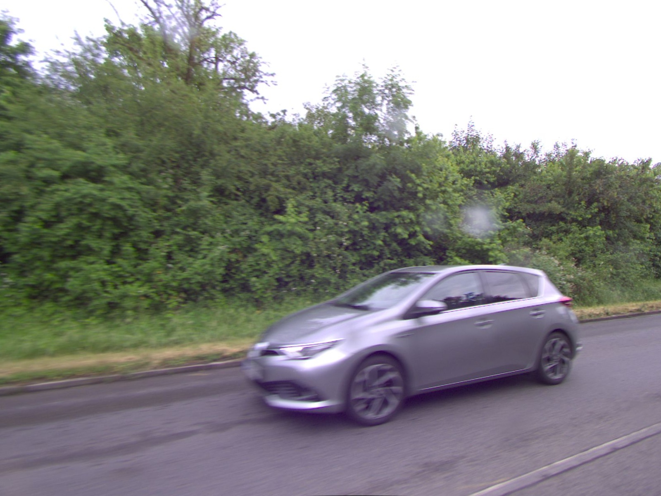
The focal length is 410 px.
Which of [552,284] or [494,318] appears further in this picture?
[552,284]

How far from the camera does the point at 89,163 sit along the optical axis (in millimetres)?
9021

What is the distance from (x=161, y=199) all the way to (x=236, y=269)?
7.78 ft

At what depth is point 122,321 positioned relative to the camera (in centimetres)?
875

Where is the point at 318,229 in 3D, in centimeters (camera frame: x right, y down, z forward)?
(-32, -51, 1141)

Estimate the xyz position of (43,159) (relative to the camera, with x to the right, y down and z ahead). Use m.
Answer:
(-5.89, -1.75, 8.84)

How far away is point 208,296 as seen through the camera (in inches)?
397

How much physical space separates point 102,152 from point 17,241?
2298mm

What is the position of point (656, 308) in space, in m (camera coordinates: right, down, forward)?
(9.93, 1.76, 11.68)

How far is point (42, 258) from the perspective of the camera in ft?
28.0

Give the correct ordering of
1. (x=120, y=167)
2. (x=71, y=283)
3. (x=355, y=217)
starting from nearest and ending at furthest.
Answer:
(x=71, y=283), (x=120, y=167), (x=355, y=217)

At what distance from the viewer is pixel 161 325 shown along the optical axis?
8720 mm

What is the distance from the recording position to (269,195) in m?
11.4

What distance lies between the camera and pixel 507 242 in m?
14.4

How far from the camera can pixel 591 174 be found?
17676 millimetres

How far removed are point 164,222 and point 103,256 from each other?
1.53 meters

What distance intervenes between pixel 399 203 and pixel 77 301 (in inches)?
344

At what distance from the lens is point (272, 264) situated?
10265mm

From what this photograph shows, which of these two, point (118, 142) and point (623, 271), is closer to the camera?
point (118, 142)

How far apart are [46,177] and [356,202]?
715 cm

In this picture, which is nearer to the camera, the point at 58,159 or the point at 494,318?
the point at 494,318

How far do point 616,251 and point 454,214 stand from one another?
6698mm

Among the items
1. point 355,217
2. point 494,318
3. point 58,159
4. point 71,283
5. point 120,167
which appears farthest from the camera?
point 355,217
